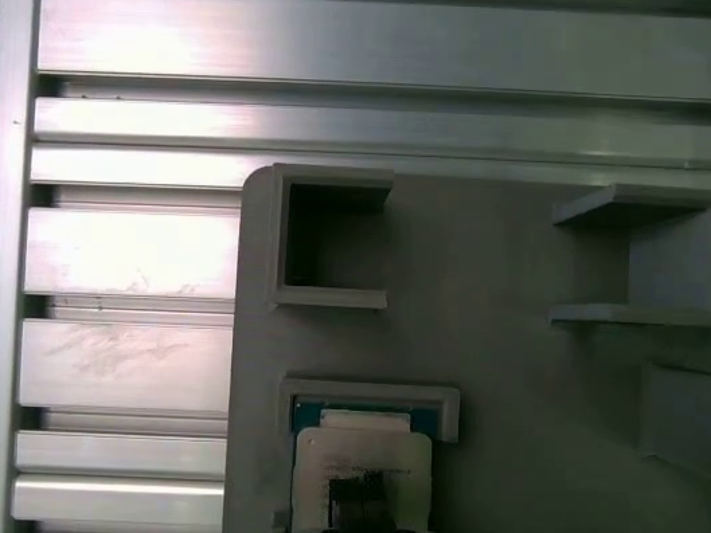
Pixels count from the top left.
[request] Estimate depth: the spot at x=161, y=351. Answer in mm. Leave out the unit.
[reply] 184
[request] Find the depth of the spot at x=464, y=87. Answer in mm. Leave out the unit.
[reply] 197
[request] Compute the depth of the spot at x=440, y=113 in camera coordinates. Answer in mm. Leave out the unit.
[reply] 197
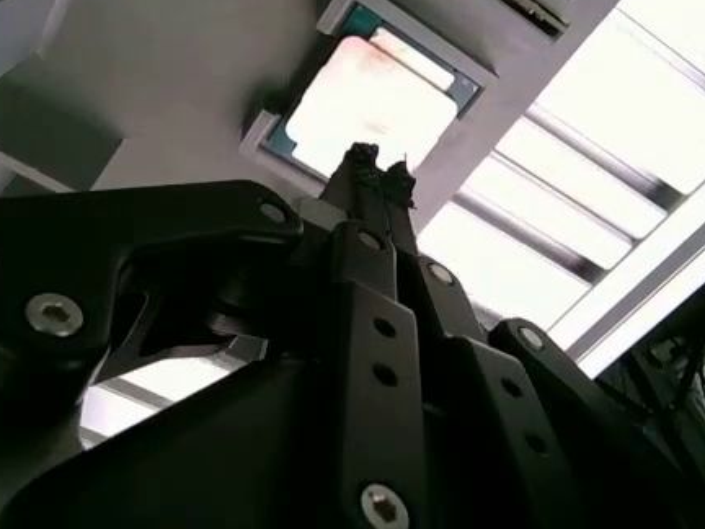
[request] Estimate depth: the spot at x=550, y=64. Answer in mm. Leave out the unit.
[reply] 207
[request] Find the depth of the spot at x=353, y=482. Answer in mm. Leave out the unit.
[reply] 65
[request] Compute the depth of the spot at x=545, y=479 in camera coordinates. Answer in mm. Leave out the unit.
[reply] 80
